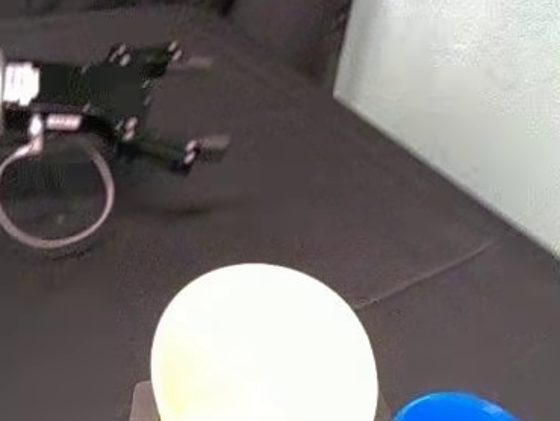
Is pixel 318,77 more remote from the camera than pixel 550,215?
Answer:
yes
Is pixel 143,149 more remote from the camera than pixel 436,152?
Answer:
no
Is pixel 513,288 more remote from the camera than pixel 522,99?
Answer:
no
